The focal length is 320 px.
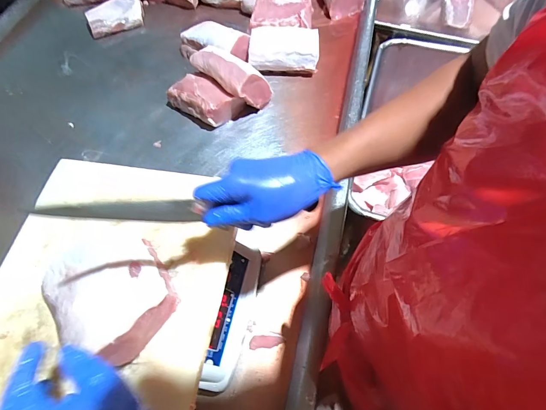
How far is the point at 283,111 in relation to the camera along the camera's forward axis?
78.4 cm

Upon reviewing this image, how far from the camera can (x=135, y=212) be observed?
29.3 centimetres

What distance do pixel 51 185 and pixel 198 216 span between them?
0.311 meters

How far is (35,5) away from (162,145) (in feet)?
2.970

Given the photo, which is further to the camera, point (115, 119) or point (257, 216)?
point (115, 119)

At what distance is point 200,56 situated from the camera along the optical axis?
2.527 ft

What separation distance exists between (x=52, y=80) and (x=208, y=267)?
2.799 ft

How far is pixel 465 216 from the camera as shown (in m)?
0.191

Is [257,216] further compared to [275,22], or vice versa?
[275,22]

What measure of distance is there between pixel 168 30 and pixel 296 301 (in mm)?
963

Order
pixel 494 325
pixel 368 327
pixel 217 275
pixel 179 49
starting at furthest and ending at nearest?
pixel 179 49 > pixel 217 275 > pixel 368 327 > pixel 494 325

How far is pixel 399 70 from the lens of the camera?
1136mm

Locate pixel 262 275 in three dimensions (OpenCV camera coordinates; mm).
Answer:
(-20, 129, 591)

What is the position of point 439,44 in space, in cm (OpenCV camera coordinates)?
(52.8, -50.9, 102.2)

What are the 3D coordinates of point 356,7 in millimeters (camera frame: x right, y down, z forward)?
(245, -576, 941)

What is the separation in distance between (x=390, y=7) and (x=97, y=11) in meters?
1.065

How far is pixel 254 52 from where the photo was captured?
815 mm

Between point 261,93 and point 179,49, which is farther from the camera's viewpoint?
point 179,49

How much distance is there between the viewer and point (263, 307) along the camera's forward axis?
22.22 inches

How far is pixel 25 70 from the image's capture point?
93.8 centimetres

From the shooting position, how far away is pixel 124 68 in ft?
2.960

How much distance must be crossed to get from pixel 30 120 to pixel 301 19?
0.763 metres

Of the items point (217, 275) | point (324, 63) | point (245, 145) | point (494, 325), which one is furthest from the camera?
point (324, 63)
